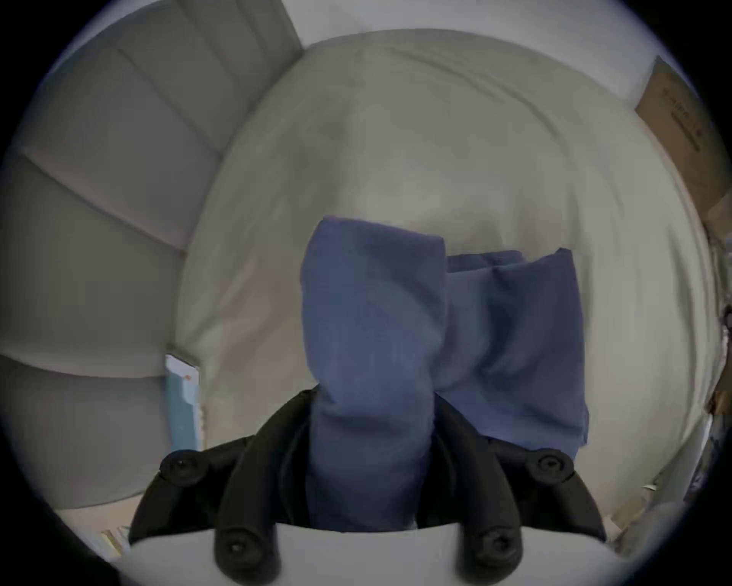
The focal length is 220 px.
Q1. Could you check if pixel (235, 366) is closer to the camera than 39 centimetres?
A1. yes

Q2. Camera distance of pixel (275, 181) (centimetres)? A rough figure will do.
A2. 20 centimetres

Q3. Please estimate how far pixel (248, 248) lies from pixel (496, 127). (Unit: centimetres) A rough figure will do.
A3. 29 centimetres

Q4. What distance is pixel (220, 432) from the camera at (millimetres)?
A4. 154 millimetres

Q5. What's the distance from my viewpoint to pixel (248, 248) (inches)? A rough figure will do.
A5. 7 inches

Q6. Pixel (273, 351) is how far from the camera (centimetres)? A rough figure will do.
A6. 16 centimetres

